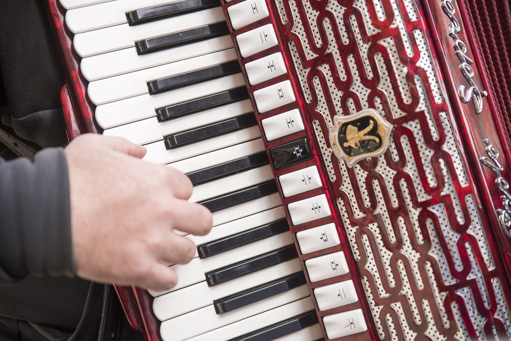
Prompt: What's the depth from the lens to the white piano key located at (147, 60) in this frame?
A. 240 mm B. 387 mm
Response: B. 387 mm

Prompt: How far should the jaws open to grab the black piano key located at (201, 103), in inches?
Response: 0.4 in

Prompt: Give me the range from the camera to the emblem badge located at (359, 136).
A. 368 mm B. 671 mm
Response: A. 368 mm

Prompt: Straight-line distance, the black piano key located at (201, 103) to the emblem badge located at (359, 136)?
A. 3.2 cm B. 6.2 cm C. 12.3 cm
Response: C. 12.3 cm

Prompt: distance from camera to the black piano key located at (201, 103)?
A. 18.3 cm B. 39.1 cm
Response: B. 39.1 cm

